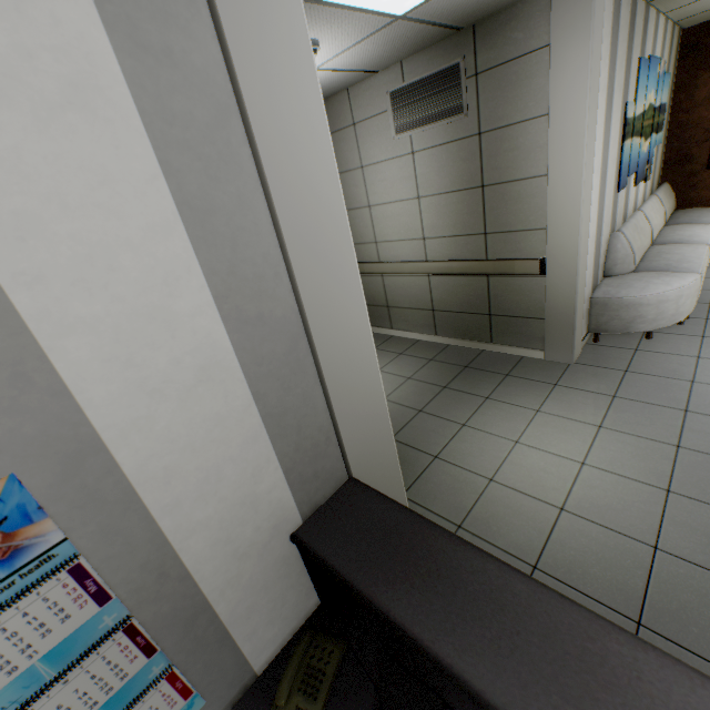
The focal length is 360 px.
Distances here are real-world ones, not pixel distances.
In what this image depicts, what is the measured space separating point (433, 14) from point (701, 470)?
12.8ft

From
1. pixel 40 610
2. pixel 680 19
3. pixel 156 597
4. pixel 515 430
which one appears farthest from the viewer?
pixel 680 19

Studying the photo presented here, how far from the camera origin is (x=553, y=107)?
3051 mm

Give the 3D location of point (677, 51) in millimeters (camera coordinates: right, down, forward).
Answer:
(5057, -4761, 5570)

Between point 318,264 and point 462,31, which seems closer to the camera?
point 318,264

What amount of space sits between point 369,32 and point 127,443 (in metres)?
3.43

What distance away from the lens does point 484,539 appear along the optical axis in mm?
2367

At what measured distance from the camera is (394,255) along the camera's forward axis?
4.96 m

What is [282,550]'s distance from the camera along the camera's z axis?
134cm

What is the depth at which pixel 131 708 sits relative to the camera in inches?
39.5

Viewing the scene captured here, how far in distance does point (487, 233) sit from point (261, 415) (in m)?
3.64

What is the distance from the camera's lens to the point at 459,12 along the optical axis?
2.83 meters

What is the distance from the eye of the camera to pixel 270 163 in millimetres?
1021

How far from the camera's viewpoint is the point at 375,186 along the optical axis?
15.3ft

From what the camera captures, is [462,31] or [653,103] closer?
[462,31]

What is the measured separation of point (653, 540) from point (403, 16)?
398 centimetres

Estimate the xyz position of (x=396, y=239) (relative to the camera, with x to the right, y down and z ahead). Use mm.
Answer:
(564, -1572, 4812)

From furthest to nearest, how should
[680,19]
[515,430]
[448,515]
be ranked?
[680,19] > [515,430] > [448,515]

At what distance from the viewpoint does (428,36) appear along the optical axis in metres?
3.18

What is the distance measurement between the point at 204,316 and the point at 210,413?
0.28 meters

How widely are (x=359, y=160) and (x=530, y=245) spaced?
8.03ft

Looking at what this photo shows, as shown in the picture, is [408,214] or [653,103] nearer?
[408,214]

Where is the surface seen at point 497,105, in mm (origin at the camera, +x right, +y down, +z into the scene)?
(1343, -2346, 3344)
